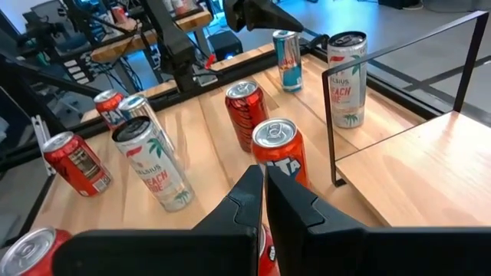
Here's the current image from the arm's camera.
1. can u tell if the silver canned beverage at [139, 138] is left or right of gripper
I'd say left.
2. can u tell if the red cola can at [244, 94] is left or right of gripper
I'd say left.
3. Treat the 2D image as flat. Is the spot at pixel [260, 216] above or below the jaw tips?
The spot at pixel [260, 216] appears below the jaw tips in the 2D image.
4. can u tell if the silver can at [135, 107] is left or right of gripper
I'd say left.
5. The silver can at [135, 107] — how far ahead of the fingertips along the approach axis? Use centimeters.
Looks like 34.0 centimeters.
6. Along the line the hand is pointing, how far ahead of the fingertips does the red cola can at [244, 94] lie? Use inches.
About 11.5 inches along the axis.
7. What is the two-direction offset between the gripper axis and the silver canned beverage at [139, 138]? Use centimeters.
The gripper should go 14.6 centimeters left and 5.8 centimeters down.
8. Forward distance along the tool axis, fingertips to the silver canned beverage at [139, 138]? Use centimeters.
Still 20.0 centimeters.
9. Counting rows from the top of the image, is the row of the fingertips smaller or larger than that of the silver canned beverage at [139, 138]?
The row number is larger for the fingertips.
